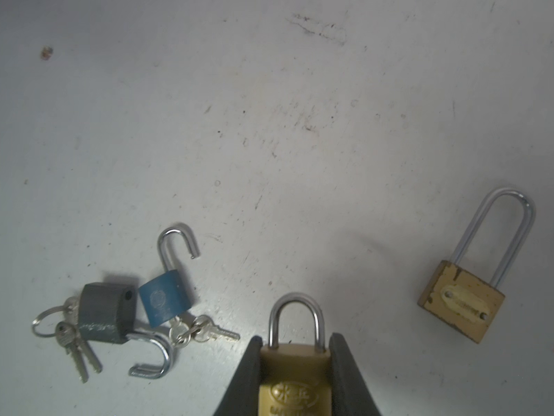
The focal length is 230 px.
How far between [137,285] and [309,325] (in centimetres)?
11.3

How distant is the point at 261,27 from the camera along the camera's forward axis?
15.7 centimetres

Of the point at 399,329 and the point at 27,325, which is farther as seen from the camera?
the point at 27,325

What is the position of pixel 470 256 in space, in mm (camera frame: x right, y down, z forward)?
(100, 23, 112)

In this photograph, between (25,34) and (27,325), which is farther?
(25,34)

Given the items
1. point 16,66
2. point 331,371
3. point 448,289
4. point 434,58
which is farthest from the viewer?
point 16,66

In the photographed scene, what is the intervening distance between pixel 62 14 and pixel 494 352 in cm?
35.3

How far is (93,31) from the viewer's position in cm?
18.9

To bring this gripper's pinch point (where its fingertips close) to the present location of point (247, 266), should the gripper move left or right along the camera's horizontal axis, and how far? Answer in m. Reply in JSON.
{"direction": "left", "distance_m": 0.022}

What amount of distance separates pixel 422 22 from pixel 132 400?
27.6cm

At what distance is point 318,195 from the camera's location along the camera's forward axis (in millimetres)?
134

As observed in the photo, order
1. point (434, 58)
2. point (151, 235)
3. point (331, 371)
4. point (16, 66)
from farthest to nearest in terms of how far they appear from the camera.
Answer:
point (16, 66)
point (151, 235)
point (434, 58)
point (331, 371)

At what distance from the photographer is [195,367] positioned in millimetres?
138

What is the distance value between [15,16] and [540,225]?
0.384m

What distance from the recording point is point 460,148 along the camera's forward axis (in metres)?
0.120

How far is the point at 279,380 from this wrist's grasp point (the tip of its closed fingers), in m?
0.023

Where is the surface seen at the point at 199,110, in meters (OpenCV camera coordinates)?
(-0.050, -0.060, 0.160)

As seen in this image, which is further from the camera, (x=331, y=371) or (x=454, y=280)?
(x=454, y=280)

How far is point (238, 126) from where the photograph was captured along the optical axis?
152mm

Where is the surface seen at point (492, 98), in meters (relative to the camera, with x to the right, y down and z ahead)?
(0.116, -0.055, 0.119)

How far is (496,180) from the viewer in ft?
0.373

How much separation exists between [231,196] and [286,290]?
63 mm

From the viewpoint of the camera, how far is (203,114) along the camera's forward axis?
0.159m

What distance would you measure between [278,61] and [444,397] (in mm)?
199

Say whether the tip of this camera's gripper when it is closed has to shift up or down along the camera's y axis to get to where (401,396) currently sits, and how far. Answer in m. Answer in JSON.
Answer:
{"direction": "down", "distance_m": 0.036}

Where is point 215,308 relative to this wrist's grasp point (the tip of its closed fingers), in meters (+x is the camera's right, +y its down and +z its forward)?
(-0.042, 0.002, 0.049)

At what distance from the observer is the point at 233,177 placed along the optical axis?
148mm
